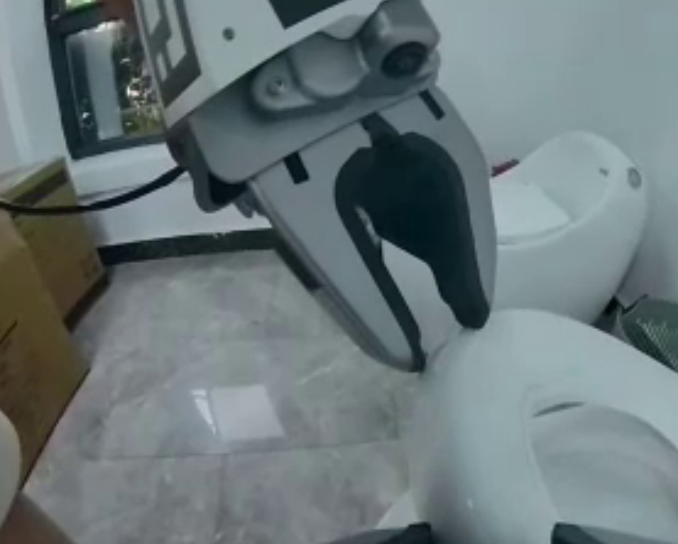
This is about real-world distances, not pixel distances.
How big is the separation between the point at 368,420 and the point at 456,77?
4.106ft

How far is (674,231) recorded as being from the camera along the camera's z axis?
2.551 ft

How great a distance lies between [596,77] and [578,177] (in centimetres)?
73.5

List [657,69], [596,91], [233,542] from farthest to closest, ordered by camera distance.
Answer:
[596,91]
[657,69]
[233,542]

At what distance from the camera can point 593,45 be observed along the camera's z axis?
114.0 cm

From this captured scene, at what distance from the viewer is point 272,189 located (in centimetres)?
14.1

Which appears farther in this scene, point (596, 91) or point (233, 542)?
point (596, 91)

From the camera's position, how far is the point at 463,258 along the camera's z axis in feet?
0.562

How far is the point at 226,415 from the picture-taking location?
1.001 metres

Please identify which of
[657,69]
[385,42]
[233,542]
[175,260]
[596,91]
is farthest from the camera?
[175,260]

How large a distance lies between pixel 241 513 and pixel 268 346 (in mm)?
548

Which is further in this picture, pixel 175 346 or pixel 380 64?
pixel 175 346

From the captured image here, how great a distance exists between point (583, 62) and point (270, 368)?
1.564 meters

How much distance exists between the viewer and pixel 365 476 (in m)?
0.772

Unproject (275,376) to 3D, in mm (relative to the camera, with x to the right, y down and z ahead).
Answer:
(-194, 293, 1104)

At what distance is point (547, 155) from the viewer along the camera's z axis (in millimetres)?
950

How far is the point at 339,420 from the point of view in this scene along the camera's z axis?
0.925 m

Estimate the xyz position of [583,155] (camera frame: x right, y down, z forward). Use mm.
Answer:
(587, -329, 807)

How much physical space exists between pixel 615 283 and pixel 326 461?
0.868 meters

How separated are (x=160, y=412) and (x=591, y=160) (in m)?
1.330

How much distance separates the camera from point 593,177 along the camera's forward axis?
75.2cm

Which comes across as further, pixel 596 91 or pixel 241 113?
pixel 596 91

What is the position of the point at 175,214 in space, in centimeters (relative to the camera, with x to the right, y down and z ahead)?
(-73.6, -26.4, 176.9)
